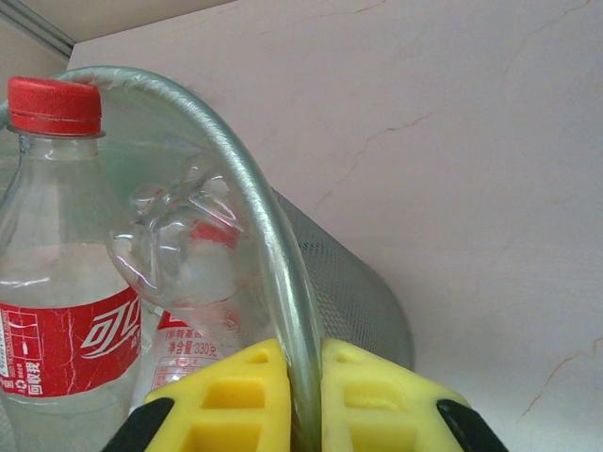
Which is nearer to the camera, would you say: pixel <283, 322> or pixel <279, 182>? Pixel <283, 322>
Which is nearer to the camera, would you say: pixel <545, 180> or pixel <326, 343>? Pixel <326, 343>
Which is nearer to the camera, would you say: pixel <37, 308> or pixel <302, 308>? Pixel <302, 308>
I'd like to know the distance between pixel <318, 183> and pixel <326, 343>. ~33.5 cm
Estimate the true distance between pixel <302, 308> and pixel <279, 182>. ~35.9 cm
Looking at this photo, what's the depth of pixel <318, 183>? ~41.2 cm
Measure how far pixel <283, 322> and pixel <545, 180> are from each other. ~32.4 cm
